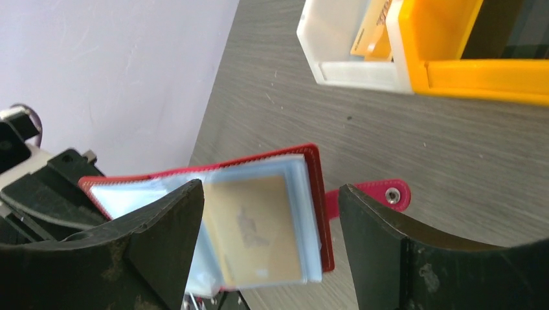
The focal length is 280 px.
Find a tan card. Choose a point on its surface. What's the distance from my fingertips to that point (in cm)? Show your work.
Where the fingertips would meet: at (270, 187), depth: about 14.9 cm
Tan card: at (248, 222), depth: about 17.2 cm
Ahead = object depth - fingertip depth = 17.2 - 14.9 = 2.3 cm
Right of the fingertips: about -1.4 cm
Down from the fingertips: about 2.4 cm
Distance = sqrt(ahead^2 + right^2 + down^2) = sqrt(2.3^2 + (-1.4)^2 + 2.4^2) = 3.6 cm
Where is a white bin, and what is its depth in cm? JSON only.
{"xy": [330, 20], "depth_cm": 30.3}
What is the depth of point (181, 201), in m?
0.113
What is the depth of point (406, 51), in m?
0.209
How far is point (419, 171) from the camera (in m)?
0.247
